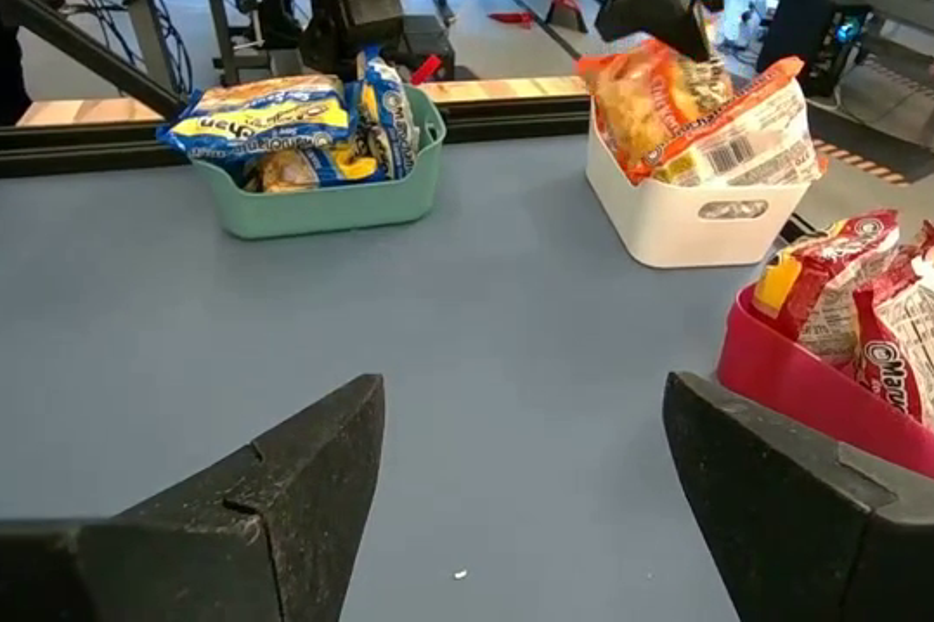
After a 300 mm push forward along its pointing axis, is the end effector still shy of the packet at column 926, row 364?
No
fingertips to the teal bin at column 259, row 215, forward component along the gripper's axis only? Report lengths in millimetres. Leave out the unit.
352
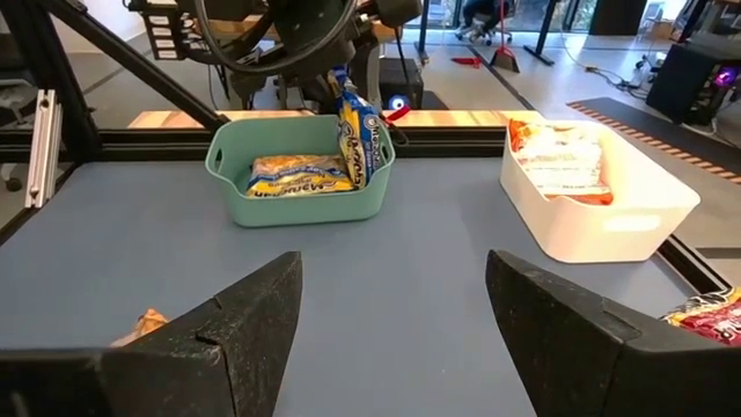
After a 200 mm push forward along its pointing axis, is the end effector still shy of the green bin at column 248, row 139?
Yes
fingertips to the red Maruchan noodle packet at column 709, row 314, forward component along the gripper's axis only? Report lengths in millimetres. Leave out the unit.
101
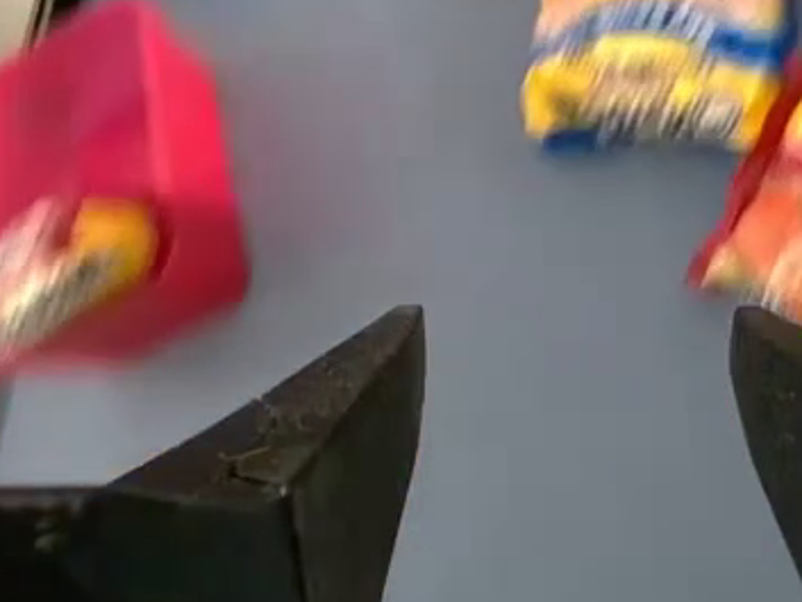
After a 100 mm push forward along its pointing axis, is the end effector still shy of the red-and-yellow noodle packet at column 23, row 278?
Yes
